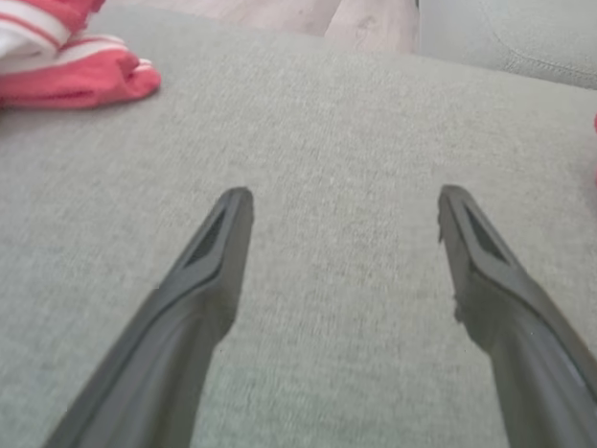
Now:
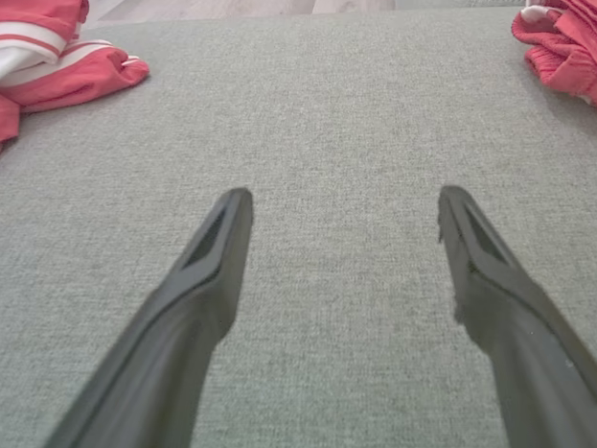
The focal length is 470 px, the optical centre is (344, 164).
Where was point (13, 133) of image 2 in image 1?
out of view
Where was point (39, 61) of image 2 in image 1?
[34, 51]
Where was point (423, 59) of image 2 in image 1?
[472, 141]
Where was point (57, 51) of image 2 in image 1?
[58, 43]
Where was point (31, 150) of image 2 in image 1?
[0, 162]
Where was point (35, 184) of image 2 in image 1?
out of view
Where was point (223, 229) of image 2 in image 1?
on the gripper
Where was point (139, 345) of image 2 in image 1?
on the gripper
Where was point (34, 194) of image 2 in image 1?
out of view
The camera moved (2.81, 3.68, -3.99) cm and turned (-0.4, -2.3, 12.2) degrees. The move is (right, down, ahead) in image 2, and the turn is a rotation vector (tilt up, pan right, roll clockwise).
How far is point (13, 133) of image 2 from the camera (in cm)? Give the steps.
In image 1: out of view, so can't triangulate
Depth by eye: about 26.0 cm
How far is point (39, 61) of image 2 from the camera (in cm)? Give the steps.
In image 1: (34, 51)
Lens distortion: too large to triangulate
Depth by eye: about 27.6 cm
